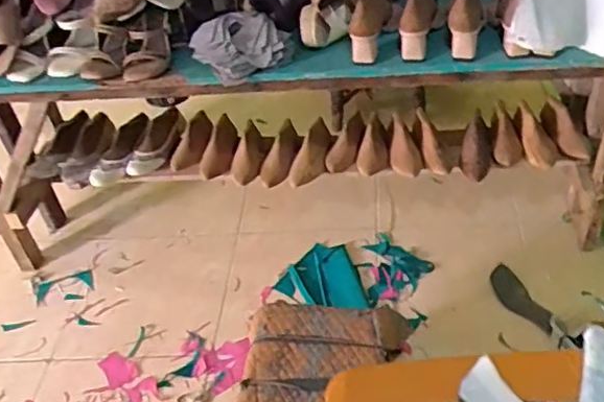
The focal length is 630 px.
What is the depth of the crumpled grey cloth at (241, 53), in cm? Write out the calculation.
Endpoints: (197, 61), (273, 22)
Physical span ≈ 17.8 cm
Span in pixels = √((273 − 197)² + (61 − 22)²) = 85 px
Distance from the camera = focal length × physical span ÷ span in pixels = 630 × 17.8 ÷ 85 = 131.9 cm
